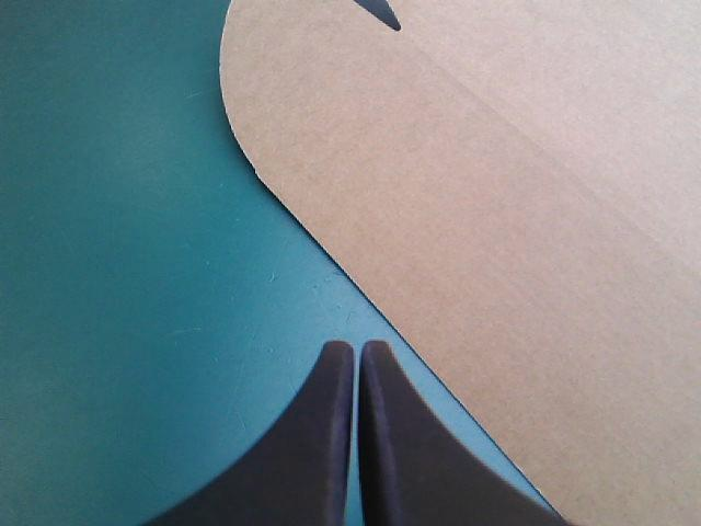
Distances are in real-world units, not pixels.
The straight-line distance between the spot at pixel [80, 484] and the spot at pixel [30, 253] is 4 in.
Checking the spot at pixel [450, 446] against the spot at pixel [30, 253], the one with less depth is the spot at pixel [450, 446].
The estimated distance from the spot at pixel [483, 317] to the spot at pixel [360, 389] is 6 in.
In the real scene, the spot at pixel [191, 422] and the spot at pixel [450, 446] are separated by 7 in, point to point.
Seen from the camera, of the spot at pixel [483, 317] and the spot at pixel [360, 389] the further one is the spot at pixel [483, 317].
